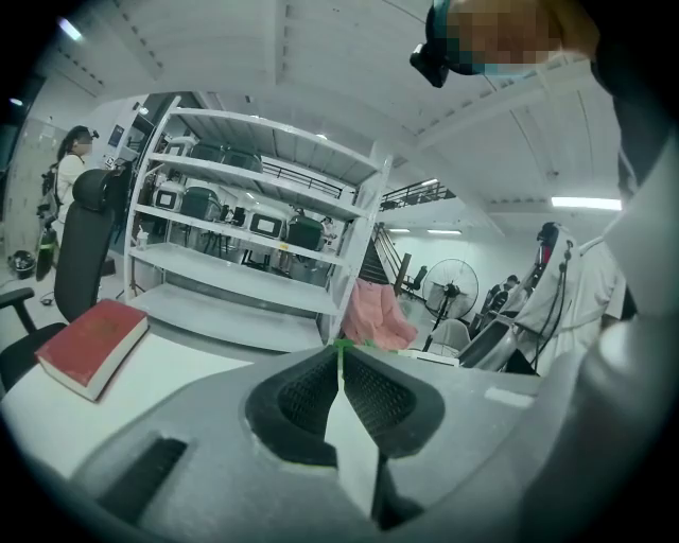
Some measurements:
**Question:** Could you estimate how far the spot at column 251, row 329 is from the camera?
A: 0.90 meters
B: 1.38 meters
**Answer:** B

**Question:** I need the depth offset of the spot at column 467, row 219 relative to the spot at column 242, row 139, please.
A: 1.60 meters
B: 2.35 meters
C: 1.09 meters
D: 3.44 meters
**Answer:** B

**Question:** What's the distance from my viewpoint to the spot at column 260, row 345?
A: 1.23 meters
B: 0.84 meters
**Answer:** A

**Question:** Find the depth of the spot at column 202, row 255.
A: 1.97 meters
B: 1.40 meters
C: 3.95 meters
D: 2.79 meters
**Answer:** B

